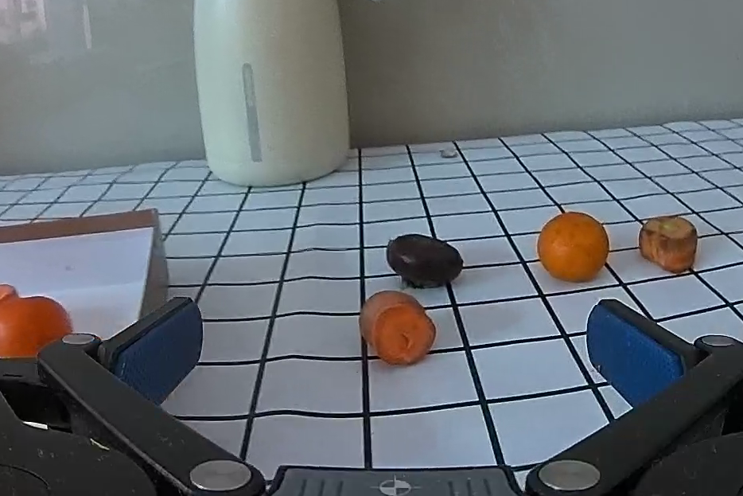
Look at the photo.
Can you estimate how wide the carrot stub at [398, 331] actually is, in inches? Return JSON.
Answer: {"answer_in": 1.1}
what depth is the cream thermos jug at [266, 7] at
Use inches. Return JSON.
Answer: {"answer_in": 18.0}
